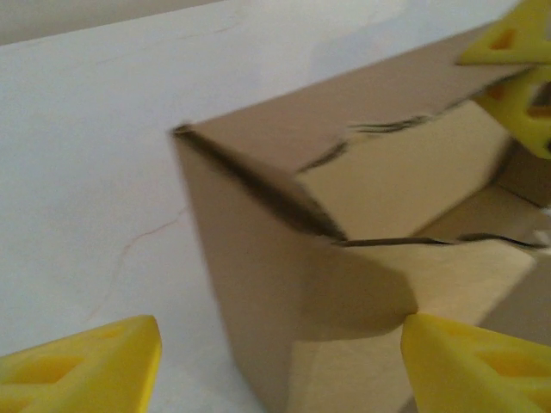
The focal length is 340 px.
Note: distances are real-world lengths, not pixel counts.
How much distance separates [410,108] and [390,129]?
0.01m

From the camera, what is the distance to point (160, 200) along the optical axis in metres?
0.26

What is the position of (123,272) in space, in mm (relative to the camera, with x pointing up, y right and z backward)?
(-45, -102, -226)

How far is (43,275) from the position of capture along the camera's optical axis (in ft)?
0.72

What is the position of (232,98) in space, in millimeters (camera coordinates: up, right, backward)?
(108, -44, -340)

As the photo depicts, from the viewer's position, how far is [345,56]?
0.40 m

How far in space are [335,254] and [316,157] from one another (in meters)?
0.02

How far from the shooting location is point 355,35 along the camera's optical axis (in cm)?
43.5

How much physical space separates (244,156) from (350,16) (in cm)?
47.5

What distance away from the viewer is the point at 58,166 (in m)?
0.27

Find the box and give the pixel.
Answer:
(258, 284)

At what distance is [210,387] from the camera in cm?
19.2

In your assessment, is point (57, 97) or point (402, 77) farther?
point (57, 97)

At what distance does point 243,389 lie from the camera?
7.60 inches

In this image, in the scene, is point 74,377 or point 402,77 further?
point 402,77

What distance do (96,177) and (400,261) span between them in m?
0.26

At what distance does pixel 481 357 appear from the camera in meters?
0.07

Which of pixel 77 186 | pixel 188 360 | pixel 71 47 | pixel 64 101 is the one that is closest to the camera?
pixel 188 360
